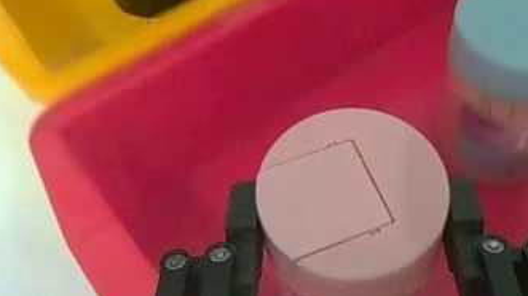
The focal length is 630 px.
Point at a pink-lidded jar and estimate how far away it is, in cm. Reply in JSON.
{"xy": [351, 194], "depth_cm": 15.2}
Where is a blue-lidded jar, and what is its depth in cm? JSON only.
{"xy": [522, 38], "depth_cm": 21.3}
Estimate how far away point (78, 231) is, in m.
0.19
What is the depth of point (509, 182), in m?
0.26
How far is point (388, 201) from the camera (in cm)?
15.1
